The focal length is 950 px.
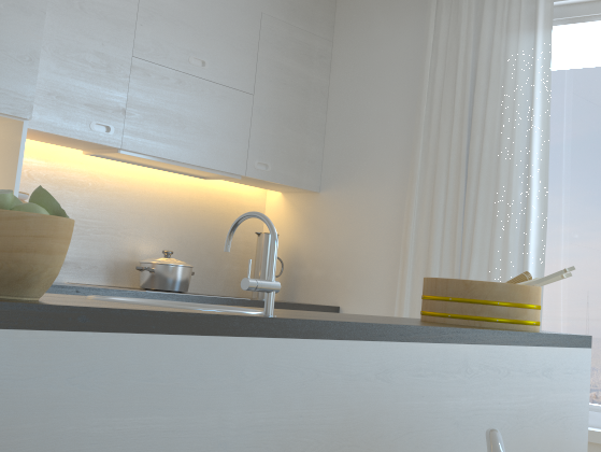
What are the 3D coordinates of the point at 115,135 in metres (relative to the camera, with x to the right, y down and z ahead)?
(-0.80, -0.39, 4.11)

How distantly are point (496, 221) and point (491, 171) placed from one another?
24cm

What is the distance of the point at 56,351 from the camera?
1.51 meters

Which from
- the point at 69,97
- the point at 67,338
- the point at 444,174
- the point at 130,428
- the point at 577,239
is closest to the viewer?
the point at 67,338

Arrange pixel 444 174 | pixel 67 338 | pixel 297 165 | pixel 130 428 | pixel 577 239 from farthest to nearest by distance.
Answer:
pixel 297 165 → pixel 444 174 → pixel 577 239 → pixel 130 428 → pixel 67 338

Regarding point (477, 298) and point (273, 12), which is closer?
point (477, 298)

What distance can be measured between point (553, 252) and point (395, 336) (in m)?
2.38

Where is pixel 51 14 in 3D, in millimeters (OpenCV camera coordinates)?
(-1020, -862, 3833)

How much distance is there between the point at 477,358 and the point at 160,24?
7.96 feet

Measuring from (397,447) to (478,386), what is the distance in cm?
39

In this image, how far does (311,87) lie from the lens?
16.8 feet

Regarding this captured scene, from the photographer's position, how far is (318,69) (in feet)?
17.0

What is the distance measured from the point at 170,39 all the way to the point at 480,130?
1.53 meters

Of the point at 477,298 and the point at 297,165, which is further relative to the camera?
the point at 297,165

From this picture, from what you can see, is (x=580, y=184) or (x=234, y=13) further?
(x=234, y=13)

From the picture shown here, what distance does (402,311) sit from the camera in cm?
469

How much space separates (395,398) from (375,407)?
0.08 metres

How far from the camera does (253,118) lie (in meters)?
4.78

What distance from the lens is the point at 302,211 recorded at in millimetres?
5272

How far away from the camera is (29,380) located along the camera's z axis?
148 centimetres

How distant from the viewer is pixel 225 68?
462 cm

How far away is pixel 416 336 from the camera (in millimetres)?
2305

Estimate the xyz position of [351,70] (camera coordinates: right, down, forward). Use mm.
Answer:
(277, -851, 5165)
